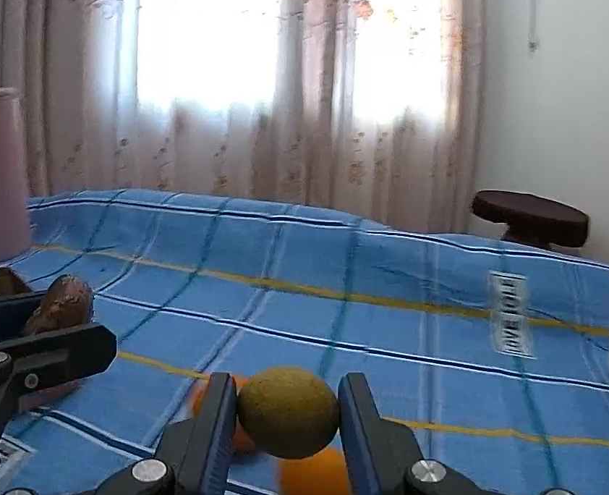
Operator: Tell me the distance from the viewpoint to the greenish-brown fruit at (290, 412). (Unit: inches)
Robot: 4.3 in.
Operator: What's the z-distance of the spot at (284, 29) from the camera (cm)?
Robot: 137.6 cm.
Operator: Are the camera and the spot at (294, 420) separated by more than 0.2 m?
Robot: Nope.
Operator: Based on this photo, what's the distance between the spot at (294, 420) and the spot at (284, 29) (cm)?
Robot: 149.1 cm.
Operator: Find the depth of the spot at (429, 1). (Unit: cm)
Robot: 188.0 cm.
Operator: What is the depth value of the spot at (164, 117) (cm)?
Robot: 122.0 cm.
